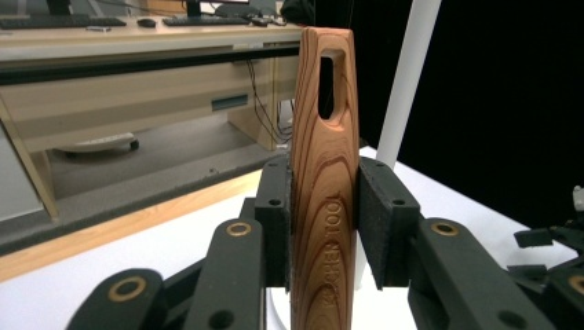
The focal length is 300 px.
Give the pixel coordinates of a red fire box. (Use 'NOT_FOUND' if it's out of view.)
NOT_FOUND

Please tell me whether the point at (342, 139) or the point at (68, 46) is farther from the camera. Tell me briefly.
The point at (68, 46).

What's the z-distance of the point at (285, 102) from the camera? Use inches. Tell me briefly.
Around 87.7 inches.

